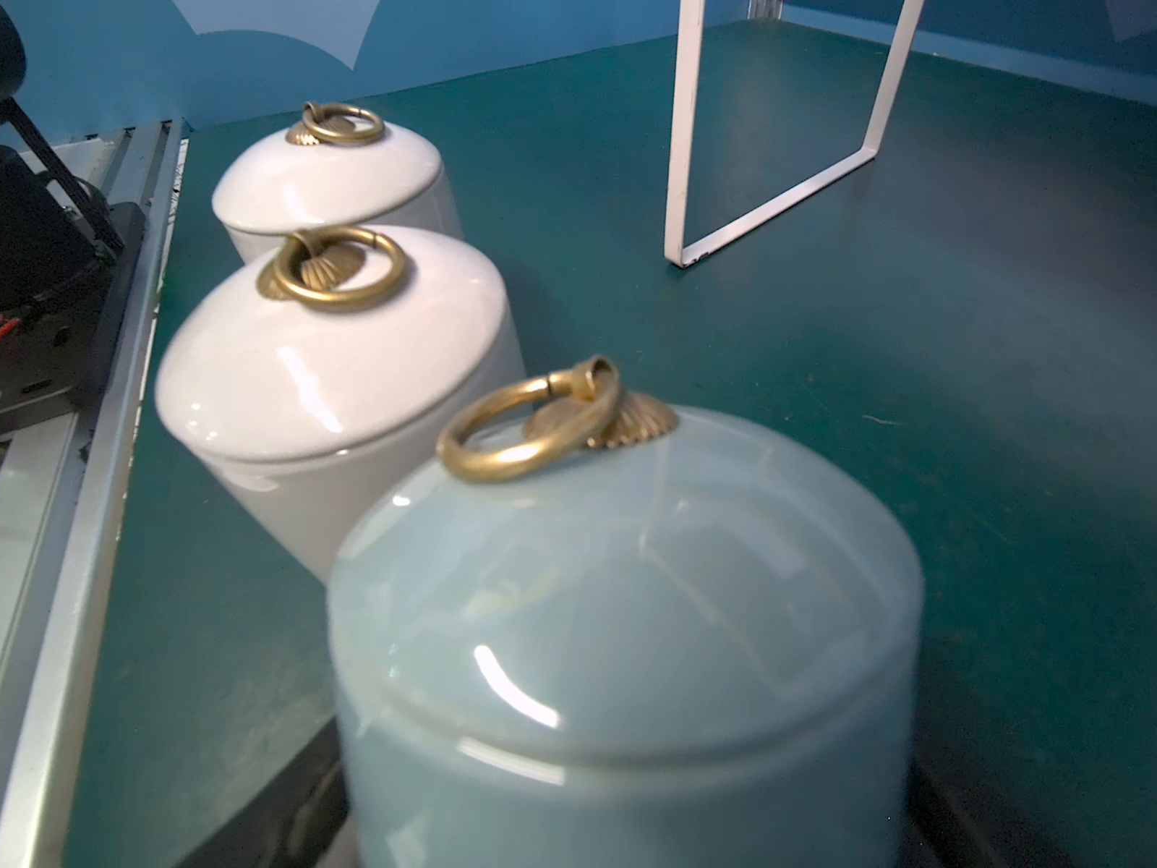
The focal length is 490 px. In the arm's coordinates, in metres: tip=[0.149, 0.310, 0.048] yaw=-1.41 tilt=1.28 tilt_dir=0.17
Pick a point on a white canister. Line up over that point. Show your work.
White canister: at (340, 170)
Spot straight below the gripper: (614, 751)
Gap right in the picture ≈ -0.087 m
Gap up in the picture ≈ 0.131 m
Picture right, in the arm's axes = (cos(yaw), sin(yaw)) = (cos(-1.41), sin(-1.41)) = (0.160, -0.987)
Picture up, in the arm's axes = (-sin(yaw), cos(yaw)) = (0.987, 0.160)
Move = gap right * picture right + gap up * picture up = -0.087 * (0.160, -0.987) + 0.131 * (0.987, 0.160) = (0.115, 0.107) m
New position = tip + move = (0.149, 0.310) + (0.115, 0.107) = (0.264, 0.417) m
Distance to move = sqrt(0.115^2 + 0.107^2) = 0.157 m
Lined up to begin with (within 0.02 m)? 0.157 >= 0.02, so no
